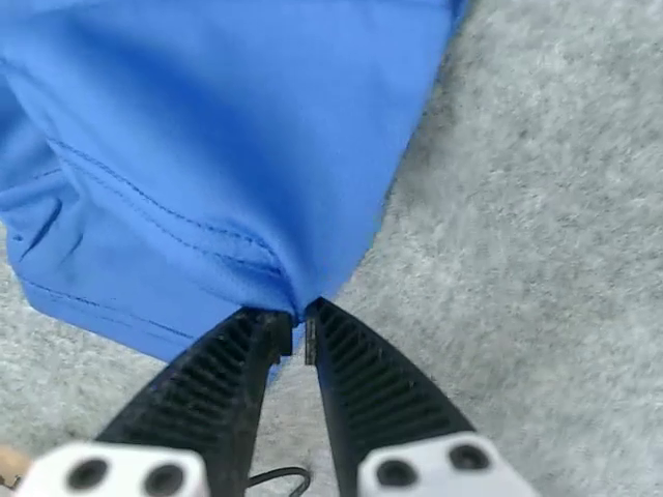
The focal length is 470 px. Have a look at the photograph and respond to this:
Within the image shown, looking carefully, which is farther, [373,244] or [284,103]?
[373,244]

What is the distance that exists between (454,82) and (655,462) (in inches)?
8.08

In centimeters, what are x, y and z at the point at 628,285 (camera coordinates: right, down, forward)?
(11.4, 1.6, 17.8)

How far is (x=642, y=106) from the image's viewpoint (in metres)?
0.150

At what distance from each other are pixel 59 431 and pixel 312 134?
186mm

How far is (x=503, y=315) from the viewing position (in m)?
0.185

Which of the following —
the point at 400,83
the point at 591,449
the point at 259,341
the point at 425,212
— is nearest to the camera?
the point at 259,341

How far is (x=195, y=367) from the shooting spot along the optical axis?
0.099 metres

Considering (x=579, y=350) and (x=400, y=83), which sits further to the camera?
(x=579, y=350)

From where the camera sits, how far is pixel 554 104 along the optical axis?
0.150 metres

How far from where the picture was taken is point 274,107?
0.452 ft

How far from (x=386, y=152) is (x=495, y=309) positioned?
82mm

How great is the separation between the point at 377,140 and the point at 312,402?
0.400ft

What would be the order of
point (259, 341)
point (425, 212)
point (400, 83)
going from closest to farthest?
point (259, 341)
point (400, 83)
point (425, 212)

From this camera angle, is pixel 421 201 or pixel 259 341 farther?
pixel 421 201

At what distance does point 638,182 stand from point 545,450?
0.130 meters

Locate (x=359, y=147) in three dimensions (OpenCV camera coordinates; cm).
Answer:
(1.0, -2.8, 14.2)

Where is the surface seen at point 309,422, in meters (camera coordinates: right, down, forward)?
(-0.007, 0.081, 0.212)

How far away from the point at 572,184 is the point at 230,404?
0.134m

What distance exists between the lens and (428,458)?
76 millimetres

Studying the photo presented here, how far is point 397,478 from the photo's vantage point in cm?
7.6

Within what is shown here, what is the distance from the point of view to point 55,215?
0.159 metres

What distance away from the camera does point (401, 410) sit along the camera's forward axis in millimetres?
90
